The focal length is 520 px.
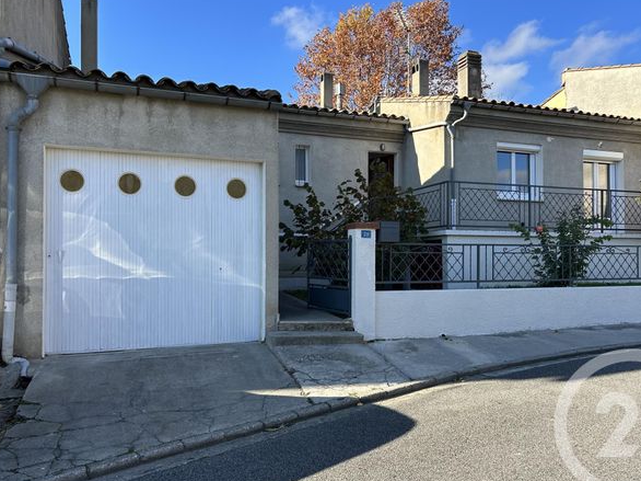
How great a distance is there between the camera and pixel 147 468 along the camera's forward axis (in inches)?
157

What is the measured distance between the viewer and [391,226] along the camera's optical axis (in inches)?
312

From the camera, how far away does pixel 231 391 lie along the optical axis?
18.2 feet

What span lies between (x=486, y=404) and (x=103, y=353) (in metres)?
4.70

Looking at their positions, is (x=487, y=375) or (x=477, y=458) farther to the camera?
(x=487, y=375)

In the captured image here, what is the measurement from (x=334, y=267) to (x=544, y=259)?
14.0 feet

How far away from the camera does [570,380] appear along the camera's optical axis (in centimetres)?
587

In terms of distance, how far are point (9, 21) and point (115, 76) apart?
1.75 m

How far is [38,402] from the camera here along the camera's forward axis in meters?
5.13

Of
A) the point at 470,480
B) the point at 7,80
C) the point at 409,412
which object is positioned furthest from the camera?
the point at 7,80

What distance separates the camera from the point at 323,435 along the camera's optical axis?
4.51 meters

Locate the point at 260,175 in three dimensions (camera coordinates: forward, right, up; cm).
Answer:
(748, -85, 92)

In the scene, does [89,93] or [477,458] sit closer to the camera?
[477,458]

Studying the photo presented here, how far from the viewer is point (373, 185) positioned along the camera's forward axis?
369 inches

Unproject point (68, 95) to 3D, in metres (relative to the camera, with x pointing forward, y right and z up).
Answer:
(6.54, -3.11, 1.78)

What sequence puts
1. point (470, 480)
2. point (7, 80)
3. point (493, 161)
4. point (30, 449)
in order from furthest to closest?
point (493, 161) → point (7, 80) → point (30, 449) → point (470, 480)

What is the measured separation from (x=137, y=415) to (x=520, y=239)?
874 centimetres

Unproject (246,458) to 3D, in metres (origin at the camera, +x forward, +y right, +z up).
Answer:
(4.07, -0.58, -1.70)

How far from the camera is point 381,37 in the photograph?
24.1 meters

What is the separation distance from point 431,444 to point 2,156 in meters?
5.76

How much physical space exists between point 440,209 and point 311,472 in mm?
8445

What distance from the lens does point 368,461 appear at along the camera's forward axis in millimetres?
3886

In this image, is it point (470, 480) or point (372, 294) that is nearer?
point (470, 480)
